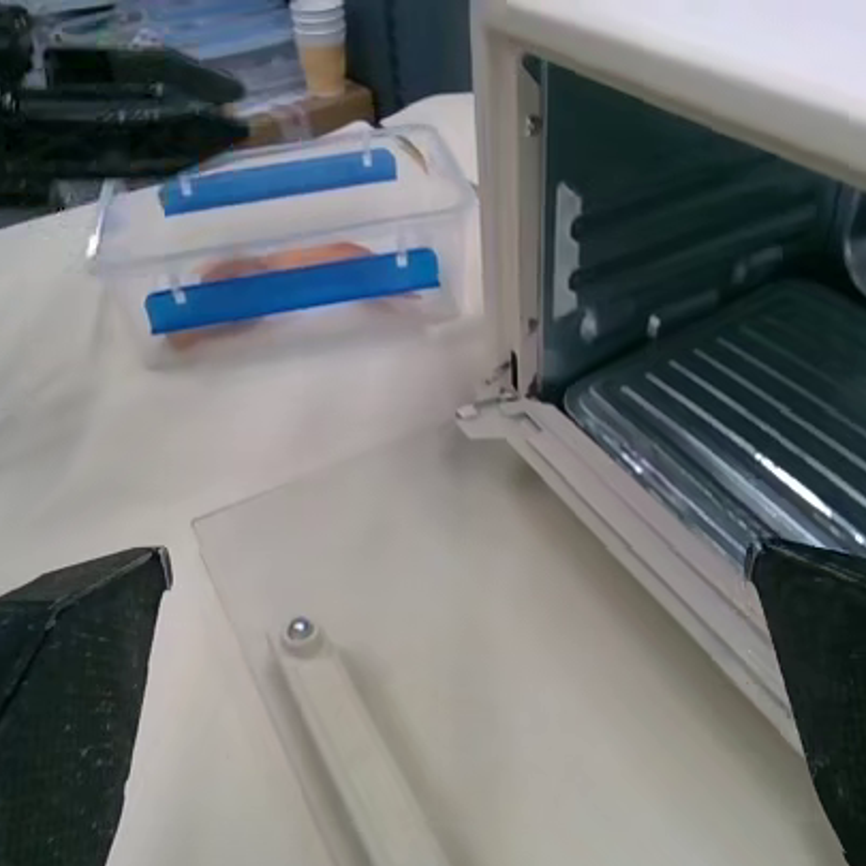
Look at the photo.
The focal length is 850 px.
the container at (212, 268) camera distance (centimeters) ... 41.3
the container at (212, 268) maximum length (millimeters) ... 185
